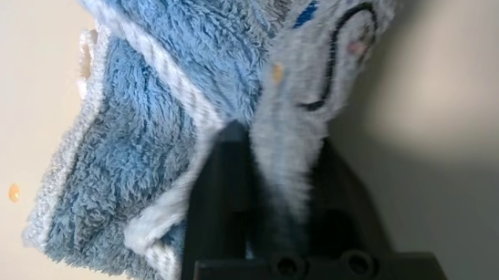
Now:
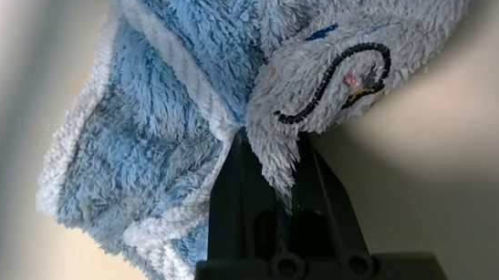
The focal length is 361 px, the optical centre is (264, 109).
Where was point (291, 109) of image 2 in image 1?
moved
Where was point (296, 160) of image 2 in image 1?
on the gripper
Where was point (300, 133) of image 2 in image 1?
on the gripper
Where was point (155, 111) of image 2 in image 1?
moved
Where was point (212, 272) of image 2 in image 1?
on the gripper
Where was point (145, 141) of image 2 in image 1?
moved
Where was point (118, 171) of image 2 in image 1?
moved
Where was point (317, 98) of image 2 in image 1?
moved
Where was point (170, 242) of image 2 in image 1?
out of view
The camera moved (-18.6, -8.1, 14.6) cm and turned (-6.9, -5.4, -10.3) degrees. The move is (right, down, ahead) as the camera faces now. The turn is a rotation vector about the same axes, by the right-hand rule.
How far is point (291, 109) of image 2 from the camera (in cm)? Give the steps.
In image 1: it moved, so can't triangulate
Depth ≈ 10.1 cm
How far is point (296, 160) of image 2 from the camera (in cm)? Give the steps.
In image 1: it moves with the camera, so can't triangulate
Depth ≈ 9.9 cm
